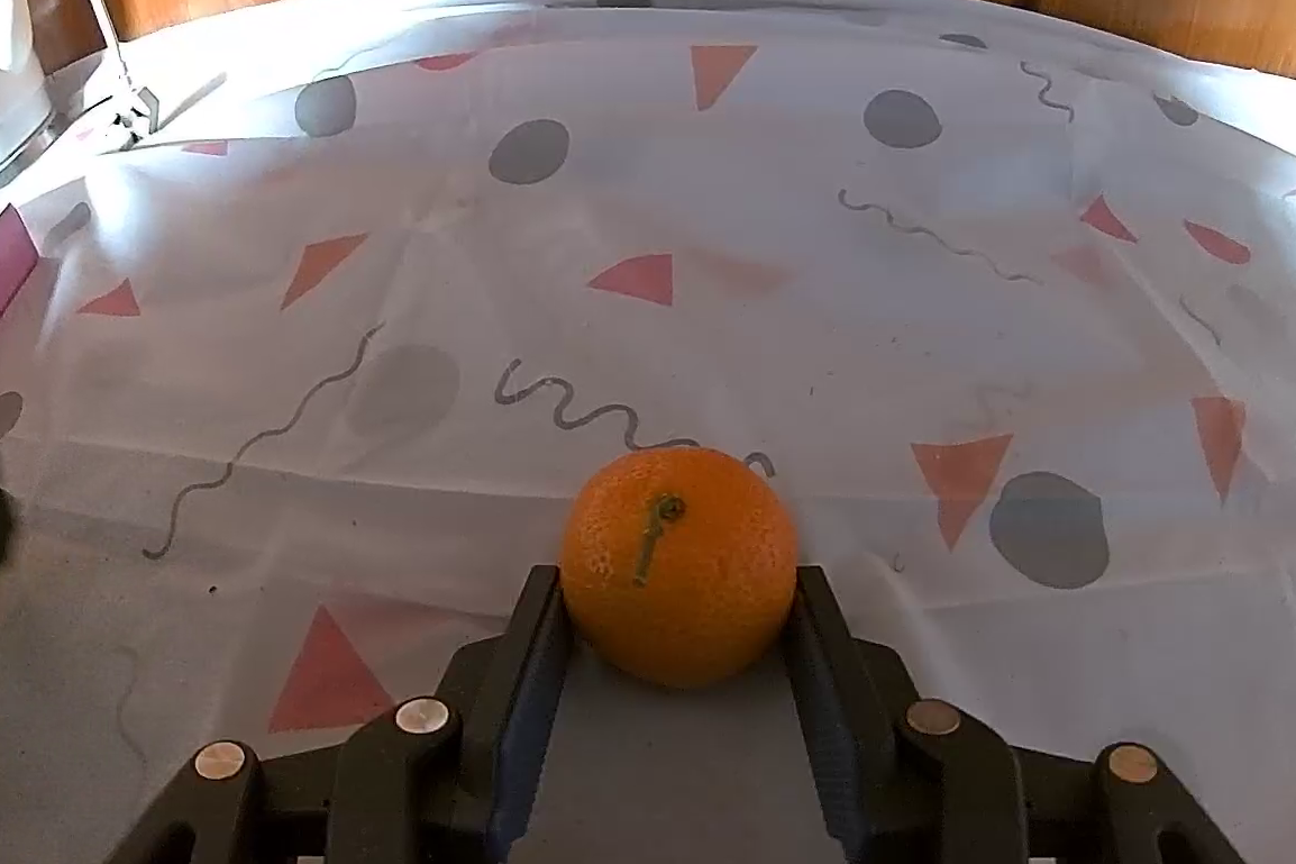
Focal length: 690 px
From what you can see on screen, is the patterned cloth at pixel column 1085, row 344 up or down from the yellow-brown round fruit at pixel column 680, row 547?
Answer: up
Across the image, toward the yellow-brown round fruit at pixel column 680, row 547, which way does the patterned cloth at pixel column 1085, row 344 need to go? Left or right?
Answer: left
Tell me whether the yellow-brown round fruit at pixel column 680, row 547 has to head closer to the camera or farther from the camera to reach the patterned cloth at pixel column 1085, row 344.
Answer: farther
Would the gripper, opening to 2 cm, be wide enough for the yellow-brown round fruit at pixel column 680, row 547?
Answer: Nope
